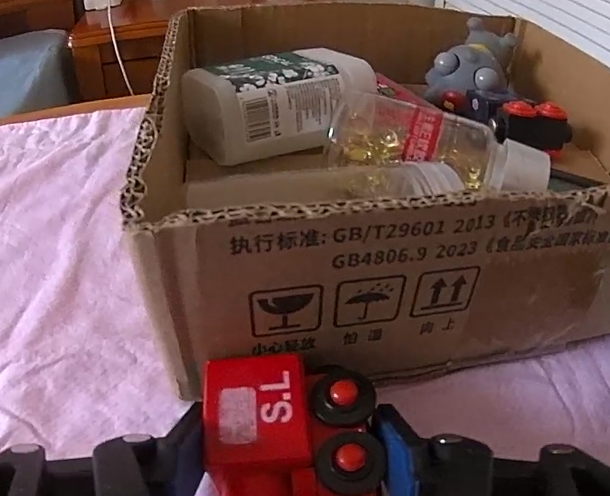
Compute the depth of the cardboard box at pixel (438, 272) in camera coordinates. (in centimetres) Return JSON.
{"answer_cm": 14}
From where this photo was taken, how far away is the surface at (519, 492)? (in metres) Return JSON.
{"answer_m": 0.09}
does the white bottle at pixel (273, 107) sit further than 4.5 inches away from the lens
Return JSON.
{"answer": true}
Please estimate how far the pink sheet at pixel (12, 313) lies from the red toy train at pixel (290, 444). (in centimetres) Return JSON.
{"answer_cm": 14}
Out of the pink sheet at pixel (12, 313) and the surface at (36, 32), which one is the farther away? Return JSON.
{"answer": "surface at (36, 32)"}
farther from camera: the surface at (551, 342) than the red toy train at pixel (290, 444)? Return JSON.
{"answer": true}
